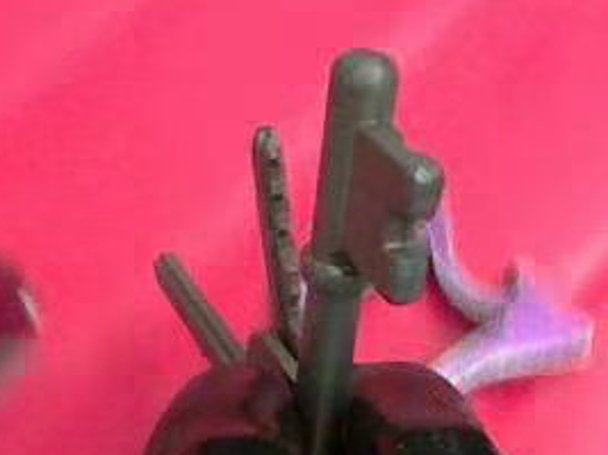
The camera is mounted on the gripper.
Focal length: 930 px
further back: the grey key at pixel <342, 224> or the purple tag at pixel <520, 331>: The purple tag.
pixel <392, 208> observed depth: 71 mm.
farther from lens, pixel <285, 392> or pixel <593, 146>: Pixel <593, 146>.
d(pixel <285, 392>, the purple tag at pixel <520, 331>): 70 mm.
